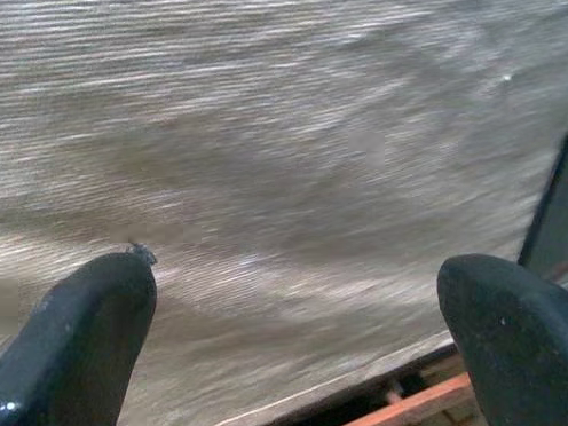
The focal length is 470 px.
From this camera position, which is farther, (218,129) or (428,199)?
(428,199)

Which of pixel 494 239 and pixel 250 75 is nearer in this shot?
pixel 250 75

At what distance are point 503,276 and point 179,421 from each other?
0.604ft

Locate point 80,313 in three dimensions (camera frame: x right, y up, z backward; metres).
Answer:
(-0.030, -0.015, -0.068)

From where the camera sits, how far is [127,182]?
14.0 centimetres

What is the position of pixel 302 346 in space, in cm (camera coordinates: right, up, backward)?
(0.9, -6.4, -22.4)

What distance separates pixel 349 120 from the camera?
0.163m

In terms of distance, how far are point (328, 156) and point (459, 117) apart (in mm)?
58

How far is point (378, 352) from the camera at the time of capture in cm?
25.6

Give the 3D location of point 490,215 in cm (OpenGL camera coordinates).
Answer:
(10.0, -0.2, -23.3)

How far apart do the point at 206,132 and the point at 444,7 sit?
8.8cm

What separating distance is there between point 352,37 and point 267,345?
13.4 centimetres

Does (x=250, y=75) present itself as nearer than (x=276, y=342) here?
Yes

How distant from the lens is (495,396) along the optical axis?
81 millimetres

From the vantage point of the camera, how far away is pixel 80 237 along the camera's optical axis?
0.143 meters

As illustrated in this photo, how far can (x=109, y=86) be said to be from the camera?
0.123 m

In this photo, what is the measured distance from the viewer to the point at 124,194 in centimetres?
14.1

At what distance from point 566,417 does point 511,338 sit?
0.015 meters

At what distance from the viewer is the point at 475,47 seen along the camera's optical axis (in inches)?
6.76

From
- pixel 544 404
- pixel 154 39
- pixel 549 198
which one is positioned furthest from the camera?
pixel 549 198

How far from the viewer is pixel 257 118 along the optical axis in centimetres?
14.7

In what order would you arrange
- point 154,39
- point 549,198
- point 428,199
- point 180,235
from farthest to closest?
point 549,198 → point 428,199 → point 180,235 → point 154,39
